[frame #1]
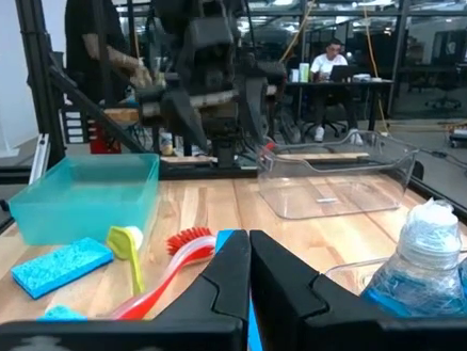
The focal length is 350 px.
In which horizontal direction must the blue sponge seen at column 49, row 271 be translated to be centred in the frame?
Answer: Right.
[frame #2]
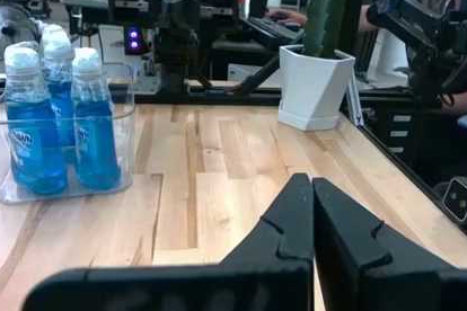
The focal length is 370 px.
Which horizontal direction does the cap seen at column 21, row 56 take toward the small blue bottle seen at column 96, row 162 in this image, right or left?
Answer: Right.
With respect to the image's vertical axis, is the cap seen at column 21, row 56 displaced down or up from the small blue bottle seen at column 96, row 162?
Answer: Up.
